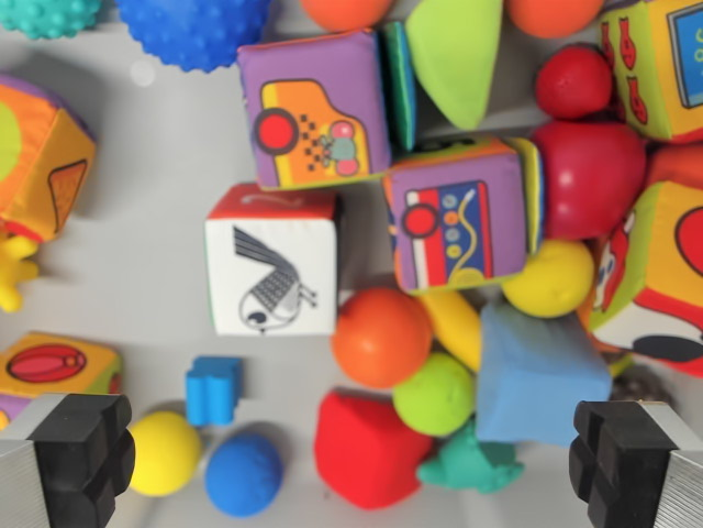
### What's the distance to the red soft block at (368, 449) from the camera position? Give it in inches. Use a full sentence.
The camera is separated from the red soft block at (368, 449) by 16.5 inches.

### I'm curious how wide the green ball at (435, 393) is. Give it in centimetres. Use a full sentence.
The green ball at (435, 393) is roughly 5.9 centimetres across.

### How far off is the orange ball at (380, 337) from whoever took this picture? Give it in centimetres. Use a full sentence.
The orange ball at (380, 337) lies at roughly 37.2 centimetres from the camera.

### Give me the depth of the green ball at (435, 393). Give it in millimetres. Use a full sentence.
The green ball at (435, 393) appears at a camera distance of 399 millimetres.

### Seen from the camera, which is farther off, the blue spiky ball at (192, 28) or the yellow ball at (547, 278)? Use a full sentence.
Measured from the camera, the farther of the blue spiky ball at (192, 28) and the yellow ball at (547, 278) is the yellow ball.

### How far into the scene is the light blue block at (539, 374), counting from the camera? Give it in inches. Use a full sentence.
The depth of the light blue block at (539, 374) is 13.9 inches.

